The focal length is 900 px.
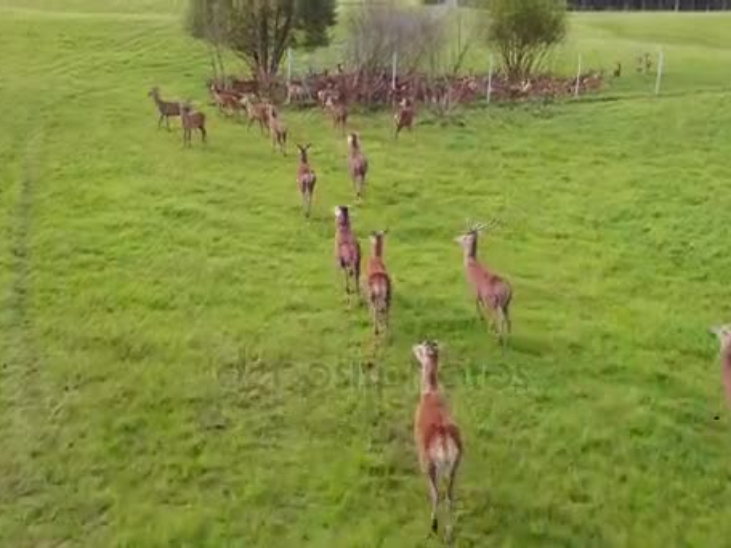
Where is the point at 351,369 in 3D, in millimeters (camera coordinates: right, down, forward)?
(-171, 1204, 11354)

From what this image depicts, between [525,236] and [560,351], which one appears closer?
[560,351]

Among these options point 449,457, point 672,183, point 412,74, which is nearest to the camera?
point 449,457

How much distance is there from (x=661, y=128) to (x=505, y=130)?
4568 mm

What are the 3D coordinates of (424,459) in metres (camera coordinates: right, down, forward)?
(0.52, 1.66, 8.05)

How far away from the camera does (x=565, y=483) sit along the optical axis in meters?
9.05

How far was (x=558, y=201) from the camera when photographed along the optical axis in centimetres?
1921

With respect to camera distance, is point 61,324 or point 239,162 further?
point 239,162

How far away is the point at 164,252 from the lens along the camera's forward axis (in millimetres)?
15876

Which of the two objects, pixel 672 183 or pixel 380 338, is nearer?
pixel 380 338

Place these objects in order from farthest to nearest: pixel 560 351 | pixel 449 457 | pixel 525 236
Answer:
pixel 525 236, pixel 560 351, pixel 449 457

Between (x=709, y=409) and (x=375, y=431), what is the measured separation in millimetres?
3960

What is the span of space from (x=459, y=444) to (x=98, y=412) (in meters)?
4.74

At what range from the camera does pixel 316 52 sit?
39959 mm

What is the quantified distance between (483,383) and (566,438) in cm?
143

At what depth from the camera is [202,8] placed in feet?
110

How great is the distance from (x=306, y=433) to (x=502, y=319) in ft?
11.0

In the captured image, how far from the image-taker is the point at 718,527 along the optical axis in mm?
8346

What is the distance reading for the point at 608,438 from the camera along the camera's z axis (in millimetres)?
9898

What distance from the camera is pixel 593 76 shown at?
120ft

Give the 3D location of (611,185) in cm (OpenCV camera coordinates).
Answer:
(563, -203, 2051)

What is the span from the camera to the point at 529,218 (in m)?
18.0

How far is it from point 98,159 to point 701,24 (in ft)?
157
